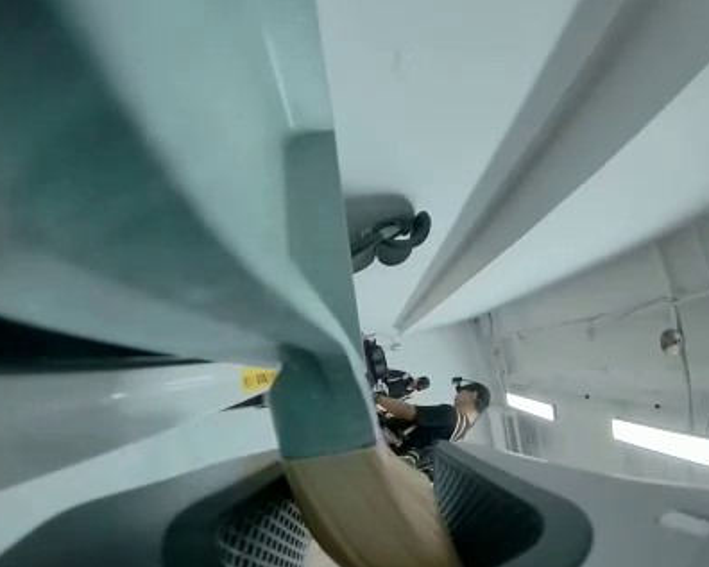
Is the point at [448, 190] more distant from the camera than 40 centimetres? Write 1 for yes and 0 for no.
1

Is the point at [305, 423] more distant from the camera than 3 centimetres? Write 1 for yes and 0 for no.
1

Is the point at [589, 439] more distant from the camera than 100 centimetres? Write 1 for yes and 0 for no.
1

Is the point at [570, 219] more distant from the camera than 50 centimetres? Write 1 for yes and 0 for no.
1

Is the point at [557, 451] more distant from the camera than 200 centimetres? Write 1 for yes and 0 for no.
1

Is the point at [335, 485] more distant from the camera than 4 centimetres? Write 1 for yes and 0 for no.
1

